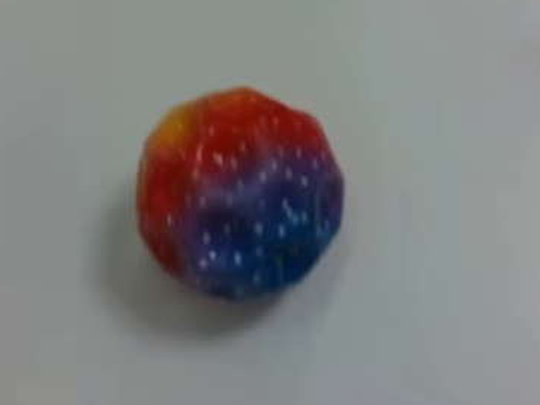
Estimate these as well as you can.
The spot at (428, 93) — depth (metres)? I'd say 0.33 metres.
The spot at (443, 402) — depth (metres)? I'd say 0.29 metres.
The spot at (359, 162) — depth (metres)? I'd say 0.32 metres.
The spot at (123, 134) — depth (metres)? I'd say 0.33 metres.
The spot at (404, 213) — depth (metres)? I'd say 0.32 metres.
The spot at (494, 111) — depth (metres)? I'd say 0.33 metres.
